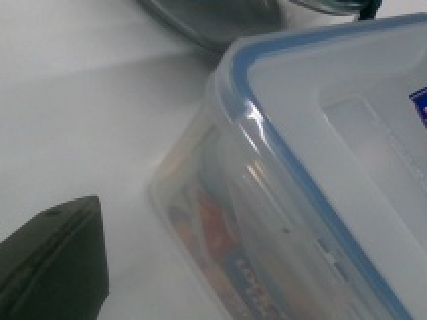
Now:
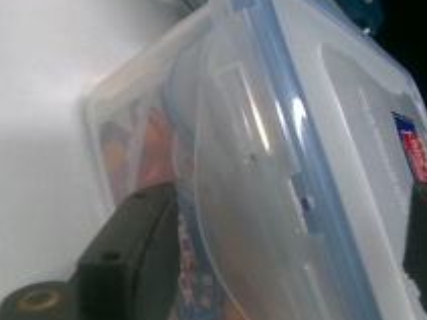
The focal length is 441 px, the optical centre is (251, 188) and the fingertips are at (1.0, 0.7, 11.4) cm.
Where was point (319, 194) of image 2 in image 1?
[341, 248]
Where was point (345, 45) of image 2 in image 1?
[342, 66]
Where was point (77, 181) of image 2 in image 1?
[166, 254]
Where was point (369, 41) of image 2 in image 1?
[370, 27]
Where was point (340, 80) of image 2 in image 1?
[344, 111]
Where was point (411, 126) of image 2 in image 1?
out of view
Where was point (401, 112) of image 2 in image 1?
[423, 84]
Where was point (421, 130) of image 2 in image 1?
out of view
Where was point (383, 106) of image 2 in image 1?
[399, 97]
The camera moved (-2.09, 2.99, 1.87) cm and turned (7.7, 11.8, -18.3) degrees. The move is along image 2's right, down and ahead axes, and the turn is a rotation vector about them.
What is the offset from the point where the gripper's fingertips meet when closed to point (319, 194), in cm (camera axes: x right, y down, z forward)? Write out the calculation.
In image 1: (341, 248)
Lens distortion: small
Corrected for the turn = (341, 248) rotated by (-7.7, -11.8, 18.3) degrees = (219, 319)
Parallax in y = 319 − 194 = 125 px
Pixels from centre = 319 − 188 = 131 px
Depth = (focal length × move down − pixels from centre × move ahead) ÷ parallax = (441 × 2.99 − 131 × 1.87) ÷ 125 = (1318.59 − 244.97) ÷ 125 = 1073.62 ÷ 125 = 8.6 cm
Right of the camera = (x − centre x) × depth ÷ focal length = (319 − 251) × 8.6 ÷ 441 = 1.3 cm
Down from the camera = (y − centre y) × depth ÷ focal length = (194 − 188) × 8.6 ÷ 441 = 0.1 cm
Offset = (right, down, depth) − fingertips = (1.3, 0.1, 8.6) − (1.0, 0.7, 11.4) = (0.3, -0.6, -2.8) cm
Between the fingers? maybe
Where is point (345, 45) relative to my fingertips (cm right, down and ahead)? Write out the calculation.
In image 1: (342, 66)
Lens distortion: small
Corrected for the turn = (342, 66) rotated by (-7.7, -11.8, 18.3) degrees = (273, 148)
Parallax in y = 148 − 45 = 103 px
Pixels from centre = 148 − 188 = -40 px
Depth = (focal length × move down − pixels from centre × move ahead) ÷ parallax = (441 × 2.99 − (-40) × 1.87) ÷ 103 = (1318.59 − (-74.8)) ÷ 103 = 1393.39 ÷ 103 = 13.5 cm
Right of the camera = (x − centre x) × depth ÷ focal length = (345 − 251) × 13.5 ÷ 441 = 2.9 cm
Down from the camera = (y − centre y) × depth ÷ focal length = (45 − 188) × 13.5 ÷ 441 = -4.4 cm
Offset = (right, down, depth) − fingertips = (2.9, -4.4, 13.5) − (1.0, 0.7, 11.4) = (1.9, -5.1, 2.1) cm
Between the fingers? no
